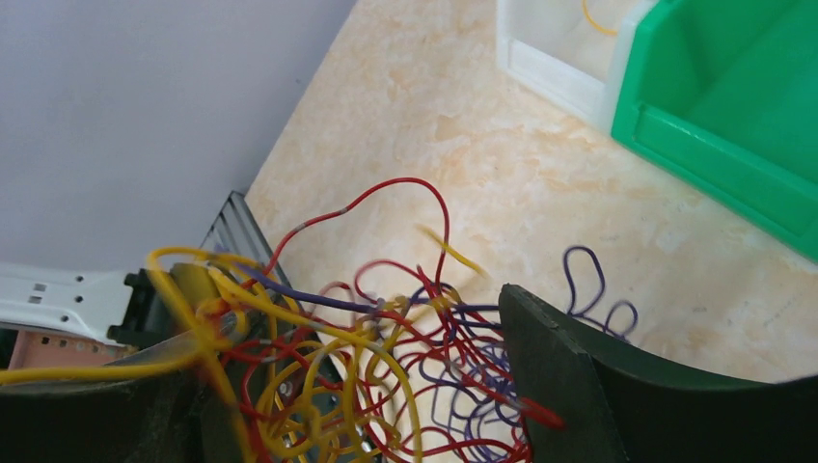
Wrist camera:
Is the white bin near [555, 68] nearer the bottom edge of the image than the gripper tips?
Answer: No
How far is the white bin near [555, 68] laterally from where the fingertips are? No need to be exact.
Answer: Right: 10 cm
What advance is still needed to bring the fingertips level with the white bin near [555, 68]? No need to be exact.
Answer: About 18 cm
